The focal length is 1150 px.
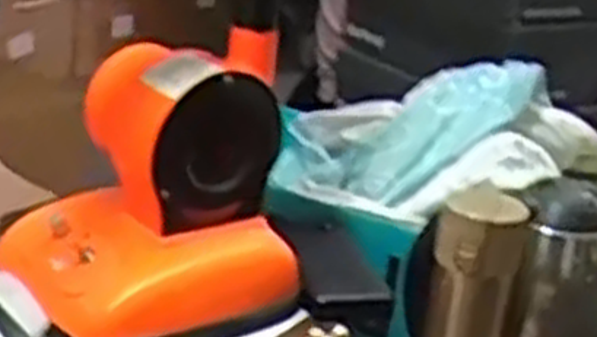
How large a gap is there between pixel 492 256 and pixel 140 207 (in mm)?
273

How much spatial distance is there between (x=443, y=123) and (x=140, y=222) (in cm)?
34.7

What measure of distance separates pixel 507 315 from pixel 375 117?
0.264 metres

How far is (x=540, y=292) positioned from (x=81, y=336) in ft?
1.317

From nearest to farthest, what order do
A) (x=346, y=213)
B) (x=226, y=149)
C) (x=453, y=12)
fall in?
(x=226, y=149), (x=346, y=213), (x=453, y=12)

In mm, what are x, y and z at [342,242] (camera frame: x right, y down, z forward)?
(41, 70, 1089)

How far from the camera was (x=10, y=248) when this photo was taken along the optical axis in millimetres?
921

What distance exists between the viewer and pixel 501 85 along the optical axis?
3.717 feet

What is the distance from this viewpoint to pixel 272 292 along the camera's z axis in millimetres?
928

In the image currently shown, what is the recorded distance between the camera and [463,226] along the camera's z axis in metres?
0.881

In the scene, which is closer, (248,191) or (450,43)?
(248,191)

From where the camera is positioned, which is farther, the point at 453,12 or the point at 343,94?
the point at 343,94

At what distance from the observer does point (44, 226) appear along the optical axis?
2.968 ft

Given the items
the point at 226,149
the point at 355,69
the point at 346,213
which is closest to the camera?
the point at 226,149

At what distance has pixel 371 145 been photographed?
44.14 inches

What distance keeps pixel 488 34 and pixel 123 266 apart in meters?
0.551

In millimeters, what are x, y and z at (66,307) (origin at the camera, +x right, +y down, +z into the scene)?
(-174, 104, 853)

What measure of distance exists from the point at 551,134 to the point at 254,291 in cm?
38.0

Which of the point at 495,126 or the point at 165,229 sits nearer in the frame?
the point at 165,229

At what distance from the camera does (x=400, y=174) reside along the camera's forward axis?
1.074 m

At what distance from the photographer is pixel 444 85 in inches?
44.81

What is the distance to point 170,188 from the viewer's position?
87.4 centimetres

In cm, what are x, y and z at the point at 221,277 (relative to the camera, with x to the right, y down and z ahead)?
(-6.1, 8.6, 90.3)
